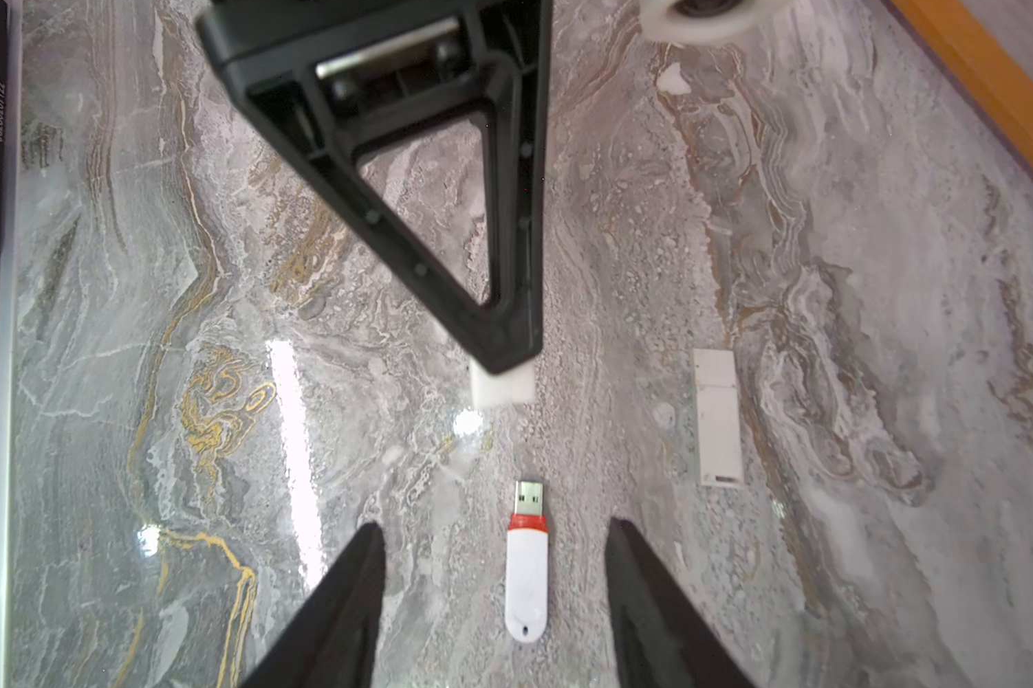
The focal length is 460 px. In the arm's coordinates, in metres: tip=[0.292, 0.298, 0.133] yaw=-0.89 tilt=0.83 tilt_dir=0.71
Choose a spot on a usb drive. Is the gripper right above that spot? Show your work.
Usb drive: at (524, 563)
Going straight down, the gripper lands at: (503, 510)
Error right in the image ≈ 0.008 m
Error up in the image ≈ -0.018 m
Image right, in the arm's axes = (cos(yaw), sin(yaw)) = (cos(-0.89), sin(-0.89)) = (0.629, -0.777)
Image up, in the arm's axes = (-sin(yaw), cos(yaw)) = (0.777, 0.629)
Move = error right × image right + error up × image up = 0.008 × (0.629, -0.777) + (-0.018) × (0.777, 0.629) = (-0.009, -0.018) m
Target = tip + move = (0.292, 0.298) + (-0.009, -0.018) = (0.283, 0.280) m
Distance to move = √((-0.009)² + (-0.018)²) = 0.02012 m
Lined up (within 0.02 m)? 0.02012 ≥ 0.02, so no
